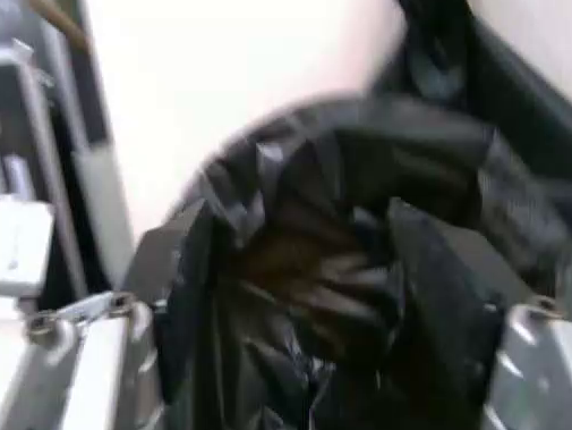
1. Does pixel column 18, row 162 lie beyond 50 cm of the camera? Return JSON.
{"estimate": true}
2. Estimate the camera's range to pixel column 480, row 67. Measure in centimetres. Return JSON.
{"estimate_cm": 36.0}
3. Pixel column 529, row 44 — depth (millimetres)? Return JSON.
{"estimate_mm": 363}
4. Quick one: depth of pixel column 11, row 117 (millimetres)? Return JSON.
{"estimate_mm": 932}
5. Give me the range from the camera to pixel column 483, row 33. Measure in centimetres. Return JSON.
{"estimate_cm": 35.5}
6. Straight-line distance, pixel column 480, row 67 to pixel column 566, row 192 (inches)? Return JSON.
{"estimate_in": 4.4}
